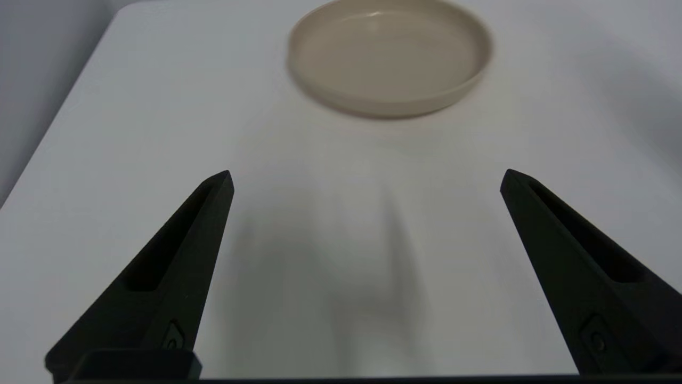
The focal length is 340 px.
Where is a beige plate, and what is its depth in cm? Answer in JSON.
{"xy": [389, 56], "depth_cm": 38.6}
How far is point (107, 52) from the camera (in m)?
0.429
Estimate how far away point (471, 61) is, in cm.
36.4
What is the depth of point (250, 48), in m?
0.418
